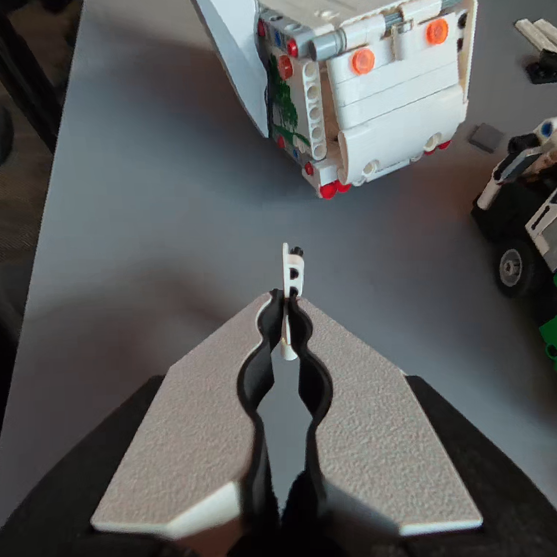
Is it the point at (69, 40) or the point at (499, 301) that's closer to the camera? Should be the point at (499, 301).
depth of the point at (341, 219) I'd estimate 230 mm.
what's the real distance the point at (16, 89) to the point at (286, 290) Best guess: 885 mm.
Tell me the distance from the viewpoint to the point at (16, 89). 811 mm, roughly.
does the point at (264, 22) exceed 100 mm in distance from the camera Yes
